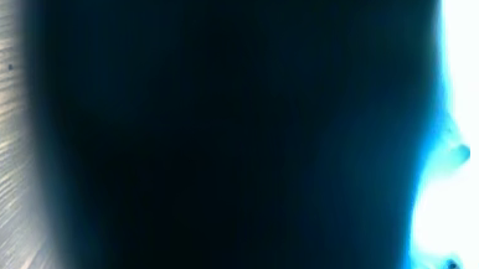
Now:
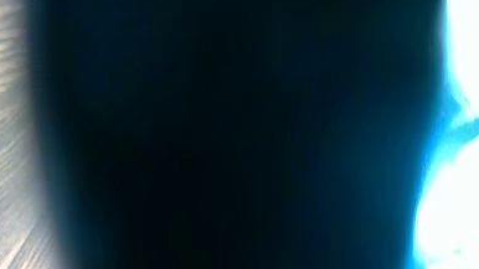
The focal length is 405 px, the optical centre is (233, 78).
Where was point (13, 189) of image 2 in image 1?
[27, 203]
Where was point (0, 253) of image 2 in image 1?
[15, 265]
